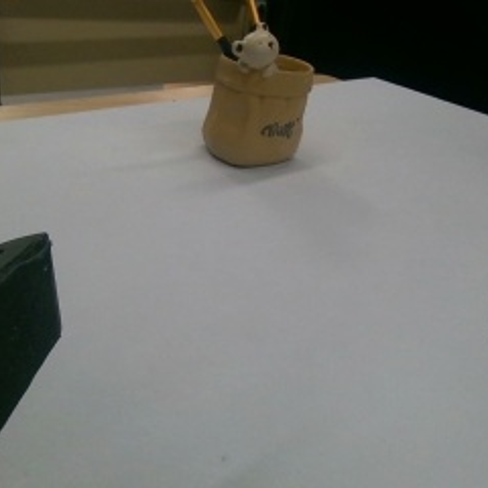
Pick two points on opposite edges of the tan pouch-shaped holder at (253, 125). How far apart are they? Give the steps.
Real span ≈ 7.6 cm
Opposite edges: (210, 100), (301, 119)
Span in pixels = √((301 - 210)² + (119 - 100)²) = 93 px
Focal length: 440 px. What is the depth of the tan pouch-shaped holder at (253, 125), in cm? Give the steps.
Depth = focal length × real span / span in pixels = 440 × 7.6 / 93 = 36.0 cm
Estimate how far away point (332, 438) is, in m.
0.170
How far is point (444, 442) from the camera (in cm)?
17.5
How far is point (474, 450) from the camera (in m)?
0.174
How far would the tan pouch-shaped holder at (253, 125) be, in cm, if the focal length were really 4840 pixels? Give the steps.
Depth = focal length × real span / span in pixels = 4840 × 7.6 / 93 = 395.5 cm
